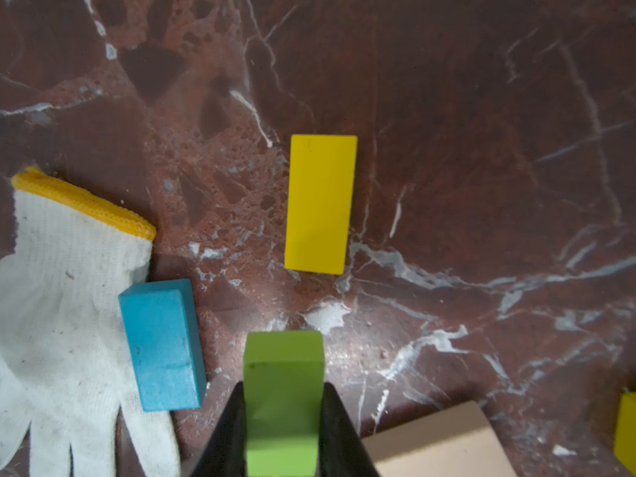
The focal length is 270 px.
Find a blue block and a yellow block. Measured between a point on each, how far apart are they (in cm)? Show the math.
Blue block: at (163, 345), depth: about 12.8 cm
Yellow block: at (319, 204), depth: about 10.4 cm
Offset across the image: about 9.3 cm
Depth offset = 12.8 - 10.4 = 2.4 cm
Straight-line distance = sqrt(offset across the image^2 + depth offset^2) = sqrt(9.3^2 + 2.4^2) = 9.6 cm
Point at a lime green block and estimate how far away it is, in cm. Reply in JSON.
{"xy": [283, 363], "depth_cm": 7.8}
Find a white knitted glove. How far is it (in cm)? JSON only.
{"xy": [53, 331], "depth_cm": 15.3}
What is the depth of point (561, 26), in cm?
9.0
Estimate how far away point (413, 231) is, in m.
0.112
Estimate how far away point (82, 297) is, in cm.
14.1
